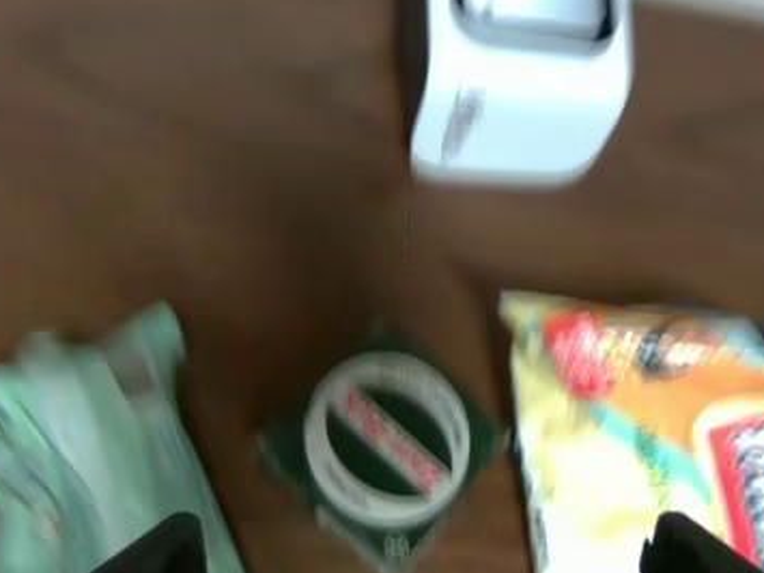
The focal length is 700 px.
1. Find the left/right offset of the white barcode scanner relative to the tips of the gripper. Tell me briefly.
Estimate: 4.1cm right.
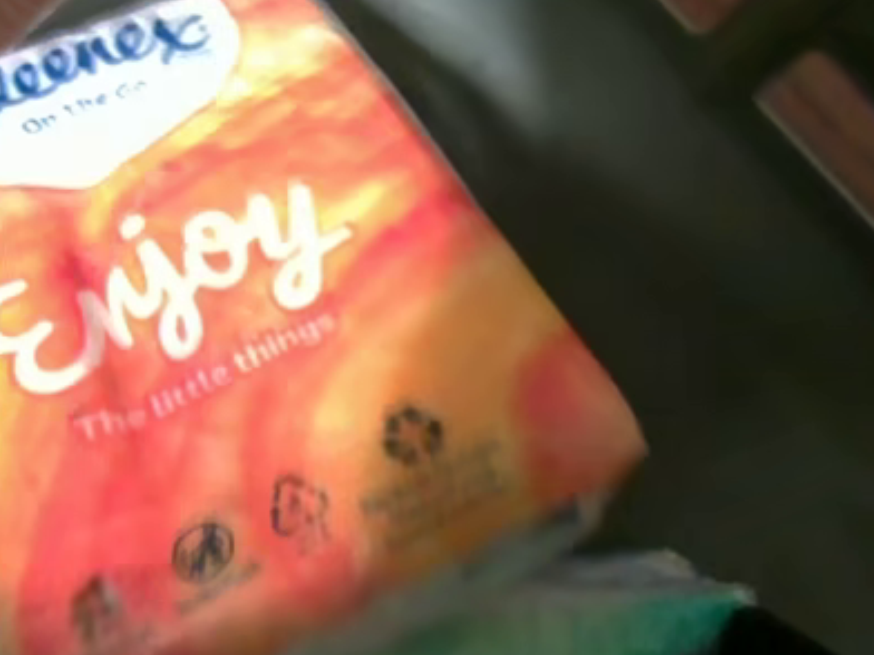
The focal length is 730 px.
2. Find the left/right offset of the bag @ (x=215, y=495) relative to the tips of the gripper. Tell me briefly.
Estimate: 1.8cm left.
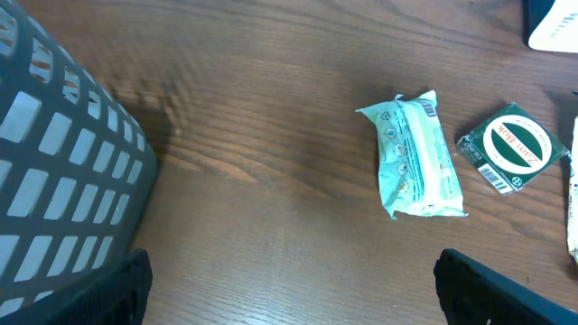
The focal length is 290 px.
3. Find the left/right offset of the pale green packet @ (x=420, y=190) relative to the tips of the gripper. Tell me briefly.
Estimate: 10.9cm right.
